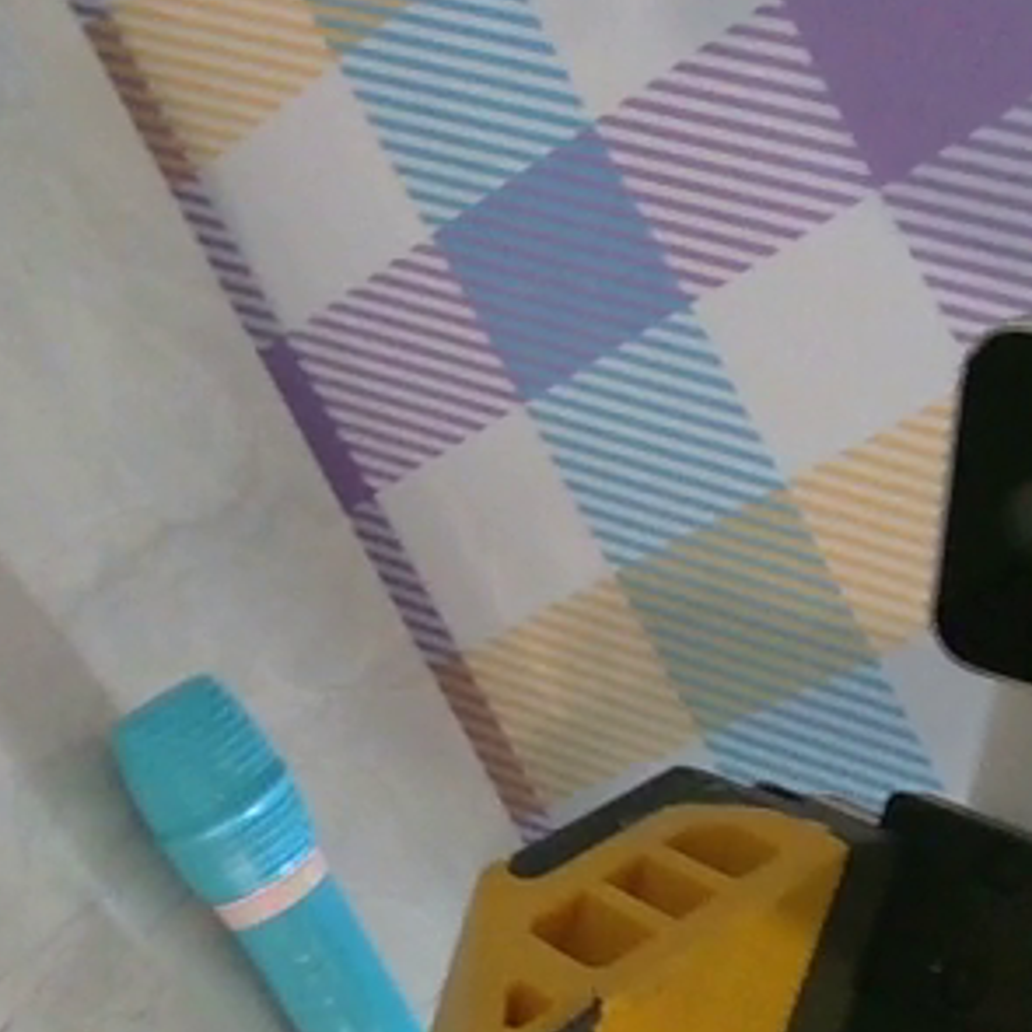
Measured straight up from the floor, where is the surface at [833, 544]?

Around 0.170 meters

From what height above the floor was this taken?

Around 0.278 meters

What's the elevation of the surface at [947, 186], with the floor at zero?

Around 0.275 meters

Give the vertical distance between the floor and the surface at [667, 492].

Around 0.116 meters

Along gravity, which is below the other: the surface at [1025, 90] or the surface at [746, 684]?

The surface at [746, 684]

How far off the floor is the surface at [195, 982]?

Around 0.000 meters

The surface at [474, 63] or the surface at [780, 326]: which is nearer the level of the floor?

The surface at [474, 63]

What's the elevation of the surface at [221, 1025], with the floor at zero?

Around 0.000 meters

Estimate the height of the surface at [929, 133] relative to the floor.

Around 0.278 meters

